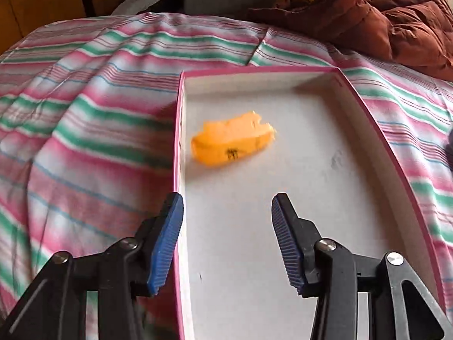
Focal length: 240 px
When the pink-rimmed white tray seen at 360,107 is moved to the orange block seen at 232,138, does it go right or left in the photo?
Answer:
Left.
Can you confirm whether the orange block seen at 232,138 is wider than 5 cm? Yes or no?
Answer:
No.
